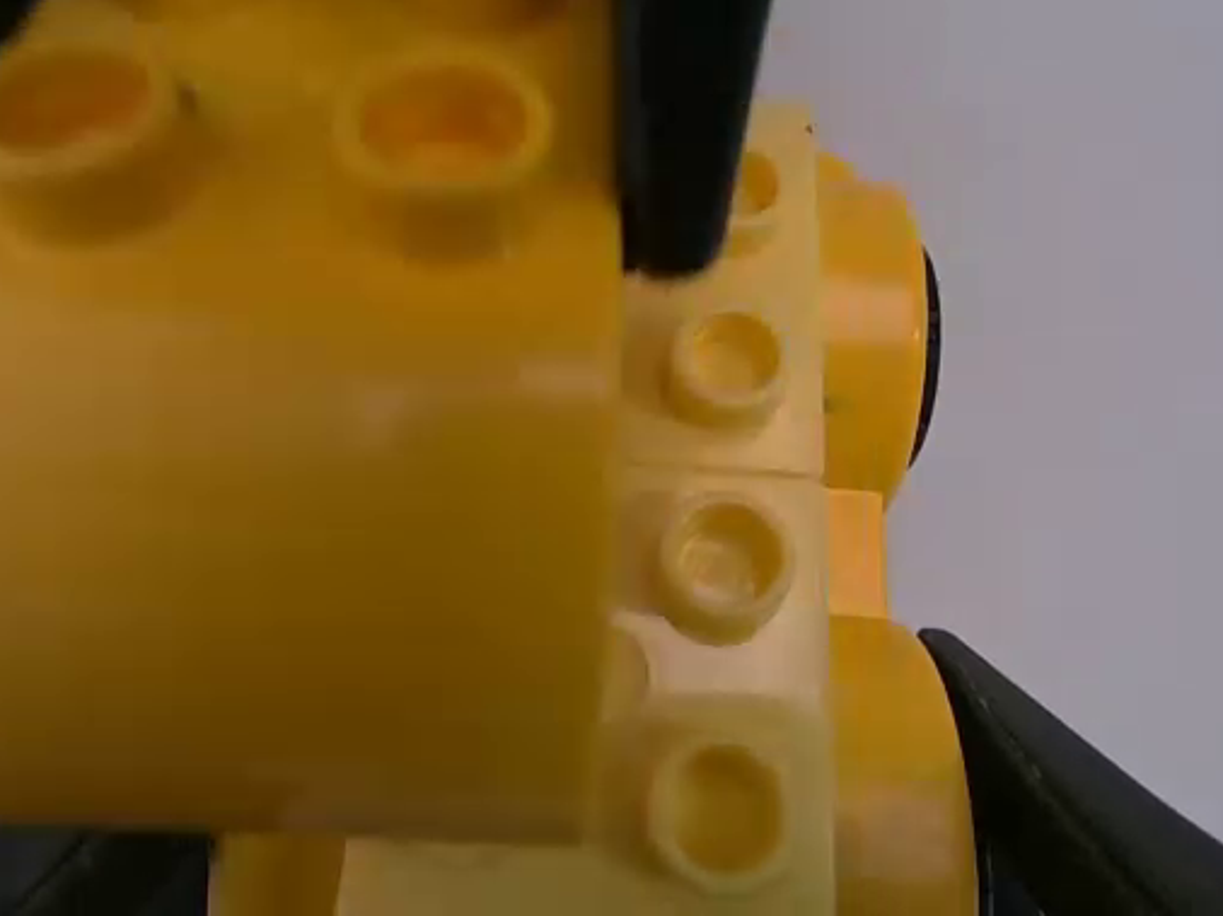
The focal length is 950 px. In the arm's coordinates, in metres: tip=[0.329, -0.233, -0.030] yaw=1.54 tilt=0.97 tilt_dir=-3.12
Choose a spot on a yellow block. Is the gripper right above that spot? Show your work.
Yellow block: at (211, 503)
Spot straight below the gripper: (583, 687)
Offset right in the picture ≈ -0.009 m
Offset up in the picture ≈ -0.004 m
Picture right, in the arm's axes = (cos(yaw), sin(yaw)) = (cos(1.54), sin(1.54)) = (0.031, 1.000)
Picture up, in the arm's axes = (-sin(yaw), cos(yaw)) = (-1.000, 0.031)
Move = offset right · picture right + offset up · picture up = -0.009 · (0.031, 1.000) + (-0.004) · (-1.000, 0.031) = (0.004, -0.009) m
New position = tip + move = (0.329, -0.233) + (0.004, -0.009) = (0.333, -0.242) m
Length of the move = √(0.004² + (-0.009)²) = 0.010 m
Lined up (within 0.02 m)? 0.010 < 0.02, so yes
